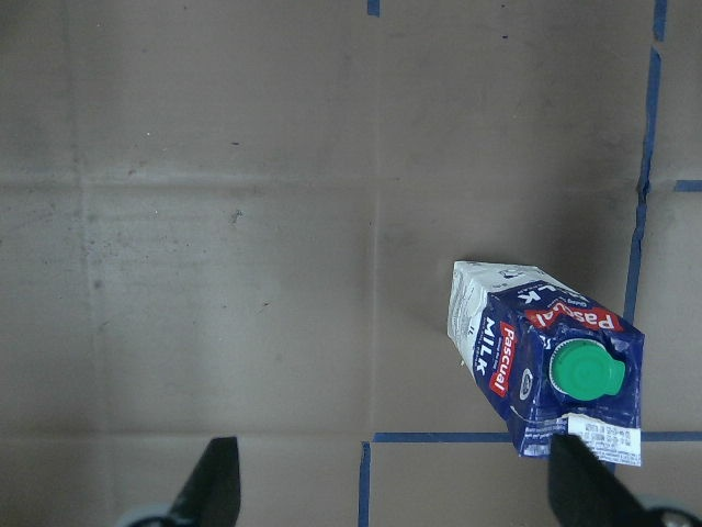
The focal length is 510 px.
The surface at (x=57, y=309) lies at roughly 457 mm from the camera.
Seen from the camera, the surface at (x=317, y=233) lies at a depth of 448 mm.
The camera is separated from the surface at (x=291, y=100) by 426 mm.
Between the surface at (x=291, y=100) and the surface at (x=305, y=99), the distance is 12 mm.
From where the picture was taken, the surface at (x=445, y=334) is about 467 mm away.
Seen from the camera, the surface at (x=347, y=169) lies at a depth of 437 mm.
